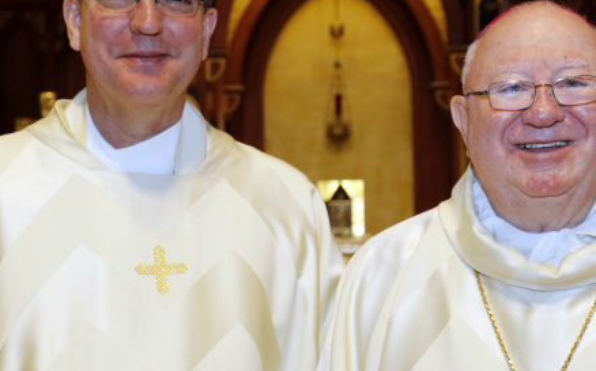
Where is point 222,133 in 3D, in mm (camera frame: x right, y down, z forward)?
(-220, -151, 2890)

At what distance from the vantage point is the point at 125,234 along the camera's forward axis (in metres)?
2.59

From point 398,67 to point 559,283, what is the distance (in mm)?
9399

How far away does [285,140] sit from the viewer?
11.5 meters

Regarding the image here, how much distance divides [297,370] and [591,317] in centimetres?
80

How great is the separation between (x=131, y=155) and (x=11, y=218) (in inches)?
13.8

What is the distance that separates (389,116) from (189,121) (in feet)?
28.9

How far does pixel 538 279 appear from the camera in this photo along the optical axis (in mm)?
2216

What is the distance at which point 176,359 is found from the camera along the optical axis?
8.17ft

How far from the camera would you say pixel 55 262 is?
2536 mm

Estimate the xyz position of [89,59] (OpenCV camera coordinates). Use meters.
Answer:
(-0.54, -0.33, 2.57)

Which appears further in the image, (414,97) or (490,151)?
(414,97)

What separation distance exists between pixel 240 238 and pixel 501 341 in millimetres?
768

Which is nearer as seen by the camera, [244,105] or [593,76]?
[593,76]

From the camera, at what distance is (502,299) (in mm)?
2309

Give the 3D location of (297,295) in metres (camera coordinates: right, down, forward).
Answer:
(0.00, 0.30, 2.71)

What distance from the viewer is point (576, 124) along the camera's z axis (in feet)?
7.25

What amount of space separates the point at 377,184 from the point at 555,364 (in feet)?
30.0

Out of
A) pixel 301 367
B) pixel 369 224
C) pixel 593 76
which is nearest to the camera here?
pixel 593 76

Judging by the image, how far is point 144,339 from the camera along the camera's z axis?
98.5 inches

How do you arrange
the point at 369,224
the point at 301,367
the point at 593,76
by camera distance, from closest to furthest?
the point at 593,76
the point at 301,367
the point at 369,224

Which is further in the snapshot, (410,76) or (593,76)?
(410,76)

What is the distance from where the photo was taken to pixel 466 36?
33.9 feet
